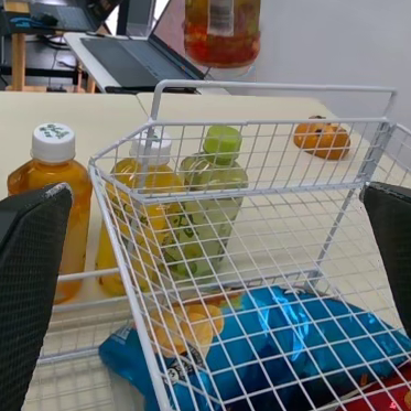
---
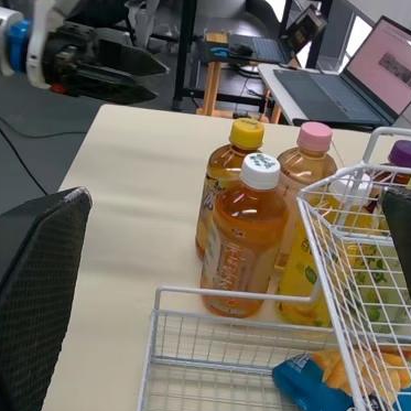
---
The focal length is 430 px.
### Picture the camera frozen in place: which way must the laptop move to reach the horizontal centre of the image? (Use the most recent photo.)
Left.

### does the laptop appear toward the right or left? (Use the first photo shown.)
Left.

